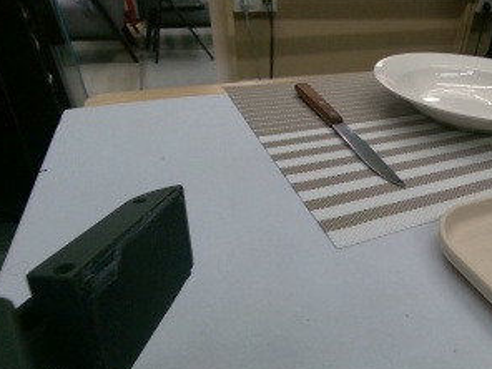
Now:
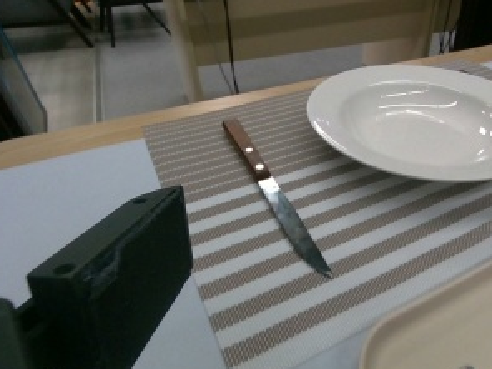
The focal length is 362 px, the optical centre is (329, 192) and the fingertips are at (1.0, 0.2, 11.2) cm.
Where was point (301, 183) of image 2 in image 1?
[369, 130]
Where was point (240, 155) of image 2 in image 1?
[312, 108]
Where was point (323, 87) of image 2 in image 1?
[385, 61]
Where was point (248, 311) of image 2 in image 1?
[336, 201]
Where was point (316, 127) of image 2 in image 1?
[383, 83]
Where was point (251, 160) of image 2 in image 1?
[325, 109]
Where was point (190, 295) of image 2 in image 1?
[285, 188]
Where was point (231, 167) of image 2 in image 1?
[306, 116]
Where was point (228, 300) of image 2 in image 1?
[318, 193]
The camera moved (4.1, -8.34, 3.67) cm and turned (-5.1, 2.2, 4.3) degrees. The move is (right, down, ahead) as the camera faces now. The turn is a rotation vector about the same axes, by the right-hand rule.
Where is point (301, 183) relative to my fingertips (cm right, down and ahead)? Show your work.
Same point in image 1: (369, 130)
Lens distortion: small
Corrected for the turn = (369, 130) rotated by (5.1, -2.2, -4.3) degrees = (350, 94)
Disparity in y = 94 - 183 = -89 px
Pixels from centre = 94 - 192 = -98 px
Depth = (focal length * move down - pixels from centre * move ahead) / disparity = (362 * (-8.34) - (-98) * 3.67) / (-89) = (-3019.08 - (-359.66)) / (-89) = -2659.42 / (-89) = 29.9 cm
Right of the camera = (x - centre x) * depth / focal length = (301 - 329) * 29.9 / 362 = -2.3 cm
Down from the camera = (y - centre y) * depth / focal length = (183 - 192) * 29.9 / 362 = -0.7 cm
Offset = (right, down, depth) - fingertips = (-2.3, -0.7, 29.9) - (1.0, 0.2, 11.2) = (-3.3, -0.9, 18.7) cm
Between the fingers? no
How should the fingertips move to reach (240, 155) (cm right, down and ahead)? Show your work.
Same point in image 1: (312, 108)
Lens distortion: small
Corrected for the turn = (312, 108) rotated by (5.1, -2.2, -4.3) degrees = (290, 75)
Disparity in y = 75 - 155 = -80 px
Pixels from centre = 75 - 192 = -117 px
Depth = (focal length * move down - pixels from centre * move ahead) / disparity = (362 * (-8.34) - (-117) * 3.67) / (-80) = (-3019.08 - (-429.39)) / (-80) = -2589.69 / (-80) = 32.4 cm
Right of the camera = (x - centre x) * depth / focal length = (240 - 329) * 32.4 / 362 = -8.0 cm
Down from the camera = (y - centre y) * depth / focal length = (155 - 192) * 32.4 / 362 = -3.3 cm
Offset = (right, down, depth) - fingertips = (-8.0, -3.3, 32.4) - (1.0, 0.2, 11.2) = (-9.0, -3.5, 21.2) cm
Between the fingers? no
